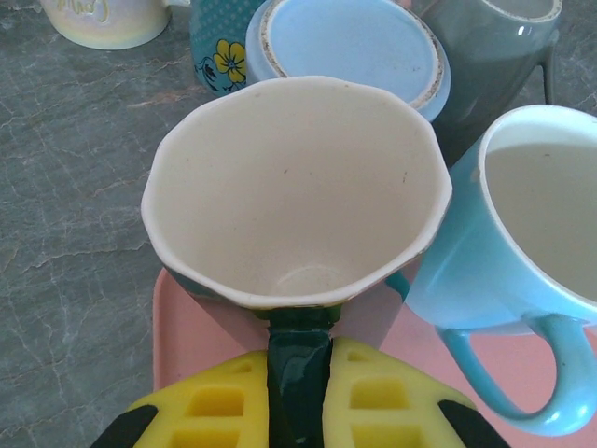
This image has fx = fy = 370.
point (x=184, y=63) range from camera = 0.266 metres
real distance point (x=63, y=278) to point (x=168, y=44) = 0.183 metres
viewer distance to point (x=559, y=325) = 0.119 metres
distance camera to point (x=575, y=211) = 0.163 metres
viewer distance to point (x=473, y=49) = 0.187 metres
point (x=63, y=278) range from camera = 0.191 metres
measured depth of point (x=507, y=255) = 0.116 metres
